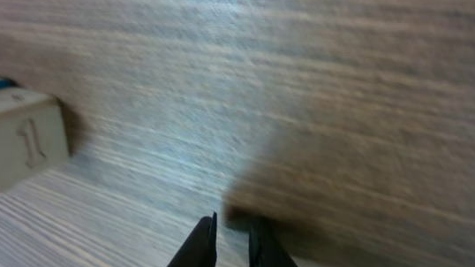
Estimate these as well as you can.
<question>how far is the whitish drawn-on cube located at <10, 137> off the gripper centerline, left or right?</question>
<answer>Left: 7.9 cm.</answer>
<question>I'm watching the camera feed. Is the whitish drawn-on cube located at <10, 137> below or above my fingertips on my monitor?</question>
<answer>Above.</answer>
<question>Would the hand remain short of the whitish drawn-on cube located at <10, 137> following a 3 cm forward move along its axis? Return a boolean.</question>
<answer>False</answer>
